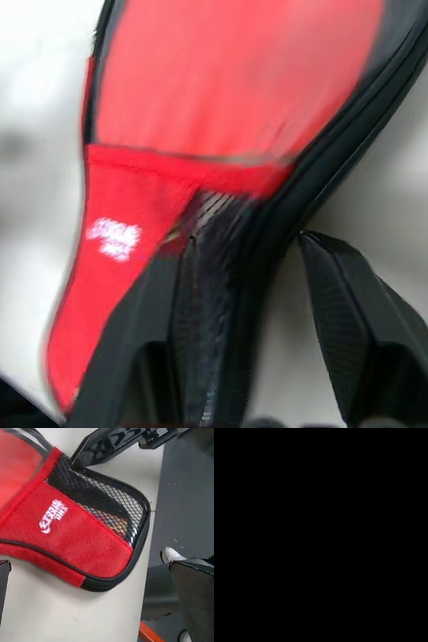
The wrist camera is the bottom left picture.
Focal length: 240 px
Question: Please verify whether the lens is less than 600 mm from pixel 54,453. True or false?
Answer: True.

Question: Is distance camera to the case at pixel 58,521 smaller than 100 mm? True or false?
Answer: False.

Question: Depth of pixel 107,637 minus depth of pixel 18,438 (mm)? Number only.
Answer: -55

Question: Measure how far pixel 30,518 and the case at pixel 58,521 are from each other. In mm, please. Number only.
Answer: 23

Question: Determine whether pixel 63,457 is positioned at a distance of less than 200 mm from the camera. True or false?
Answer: False.

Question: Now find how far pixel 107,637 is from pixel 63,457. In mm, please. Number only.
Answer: 174

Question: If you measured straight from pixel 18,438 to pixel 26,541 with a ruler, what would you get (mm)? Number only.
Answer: 127

